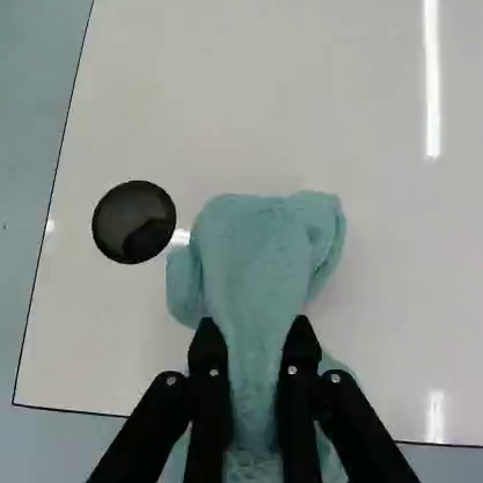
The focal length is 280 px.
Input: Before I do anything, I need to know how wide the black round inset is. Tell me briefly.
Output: About 90 mm, judging by the image.
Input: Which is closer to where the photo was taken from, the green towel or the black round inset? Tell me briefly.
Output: The green towel.
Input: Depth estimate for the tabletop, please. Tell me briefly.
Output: I'd say 287 mm.
